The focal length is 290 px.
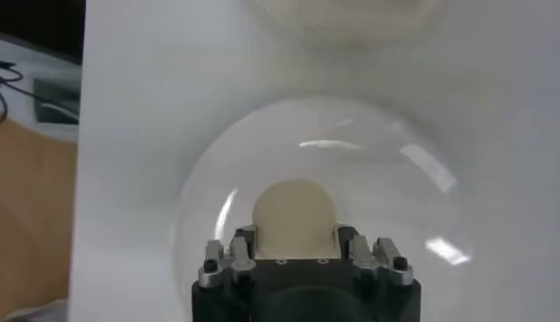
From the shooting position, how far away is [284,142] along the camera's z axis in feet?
1.004

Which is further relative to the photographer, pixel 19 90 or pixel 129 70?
pixel 19 90

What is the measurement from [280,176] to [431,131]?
0.566 feet

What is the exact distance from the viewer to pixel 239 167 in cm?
30.5

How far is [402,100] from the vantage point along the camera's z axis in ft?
1.019

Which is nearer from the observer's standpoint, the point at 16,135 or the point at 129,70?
the point at 129,70

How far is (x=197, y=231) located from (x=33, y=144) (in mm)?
913

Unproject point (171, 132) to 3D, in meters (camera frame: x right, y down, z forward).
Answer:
(-0.121, -0.032, 0.311)

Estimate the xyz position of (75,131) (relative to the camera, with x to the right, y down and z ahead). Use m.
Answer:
(-0.593, -0.087, 0.811)

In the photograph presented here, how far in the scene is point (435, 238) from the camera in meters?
0.310

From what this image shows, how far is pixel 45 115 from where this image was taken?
80.2 centimetres

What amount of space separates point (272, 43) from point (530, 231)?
1.162 ft

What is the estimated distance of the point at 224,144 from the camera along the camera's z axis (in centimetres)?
30.5

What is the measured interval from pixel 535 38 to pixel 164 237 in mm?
461

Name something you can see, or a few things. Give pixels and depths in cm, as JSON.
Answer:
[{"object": "plate", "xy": [411, 201], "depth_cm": 30.8}]

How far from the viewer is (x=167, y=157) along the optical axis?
1.017 feet

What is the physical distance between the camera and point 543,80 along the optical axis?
316 millimetres

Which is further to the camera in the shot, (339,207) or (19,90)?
(19,90)
